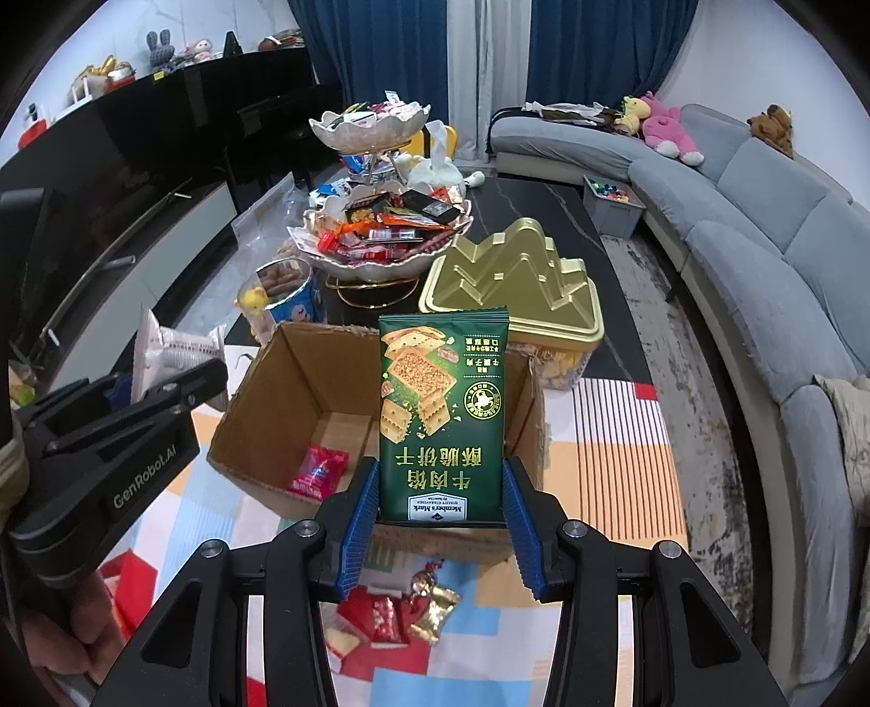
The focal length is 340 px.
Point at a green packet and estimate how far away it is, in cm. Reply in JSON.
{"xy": [442, 366], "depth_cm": 12.5}
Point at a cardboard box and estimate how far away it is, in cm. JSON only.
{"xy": [312, 386], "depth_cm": 35.5}
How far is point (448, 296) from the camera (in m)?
0.35
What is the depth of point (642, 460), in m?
0.35
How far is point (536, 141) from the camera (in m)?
1.37
